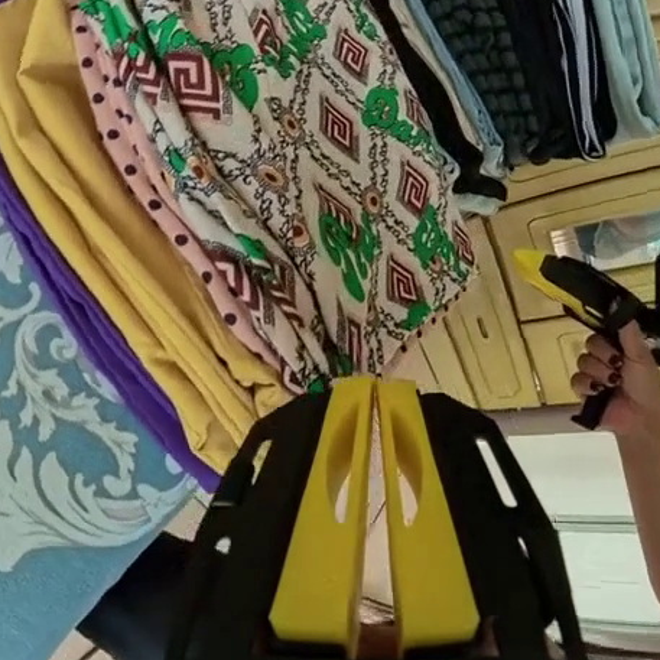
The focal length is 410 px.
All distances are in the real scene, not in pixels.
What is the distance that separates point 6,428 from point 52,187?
118mm

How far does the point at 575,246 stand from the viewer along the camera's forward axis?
1159 millimetres

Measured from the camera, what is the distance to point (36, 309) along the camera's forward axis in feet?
0.608

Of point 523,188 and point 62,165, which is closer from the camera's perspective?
point 62,165

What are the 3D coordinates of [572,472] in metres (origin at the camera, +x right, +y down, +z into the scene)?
(1.036, 0.583, 1.461)

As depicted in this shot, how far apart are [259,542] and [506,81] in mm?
515

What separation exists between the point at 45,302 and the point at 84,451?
0.080 metres

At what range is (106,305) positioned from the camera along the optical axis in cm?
18.9

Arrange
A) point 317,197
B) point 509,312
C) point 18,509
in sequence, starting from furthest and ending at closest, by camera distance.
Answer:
point 509,312, point 317,197, point 18,509

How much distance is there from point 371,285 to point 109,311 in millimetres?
165

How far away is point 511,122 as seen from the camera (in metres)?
0.419

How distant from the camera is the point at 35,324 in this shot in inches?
7.21

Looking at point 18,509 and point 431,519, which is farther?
point 18,509

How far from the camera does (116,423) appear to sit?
20.2 centimetres

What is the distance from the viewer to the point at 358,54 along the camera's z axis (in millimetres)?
330

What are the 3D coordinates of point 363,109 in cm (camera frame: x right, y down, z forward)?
(2.4, -18.9, 32.3)

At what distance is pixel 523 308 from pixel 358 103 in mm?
1223

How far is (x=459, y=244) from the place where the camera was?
1.297 ft

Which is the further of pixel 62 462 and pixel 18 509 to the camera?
pixel 62 462

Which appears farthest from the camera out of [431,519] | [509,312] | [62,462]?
[509,312]

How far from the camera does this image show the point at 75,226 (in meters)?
0.184

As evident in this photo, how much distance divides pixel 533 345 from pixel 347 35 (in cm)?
133.1

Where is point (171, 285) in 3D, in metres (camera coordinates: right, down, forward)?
(-0.080, -0.024, 0.199)
